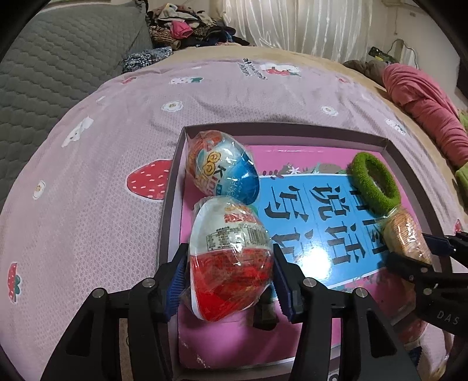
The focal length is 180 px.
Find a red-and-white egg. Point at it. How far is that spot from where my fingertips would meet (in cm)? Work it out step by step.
Where the fingertips would meet: at (230, 246), depth ≈ 13.1 cm
Red-and-white egg: at (230, 261), depth ≈ 8.8 cm
Ahead = object depth - fingertip depth = 8.8 - 13.1 = -4.3 cm
Right of the fingertips ≈ 0.0 cm
Down from the fingertips ≈ -0.3 cm
Distance = √(ahead² + right² + down²) = √((-4.3)² + 0.0² + (-0.3)²) = 4.3 cm
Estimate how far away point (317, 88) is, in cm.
35.7
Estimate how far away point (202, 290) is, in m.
0.085
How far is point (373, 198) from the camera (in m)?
0.153
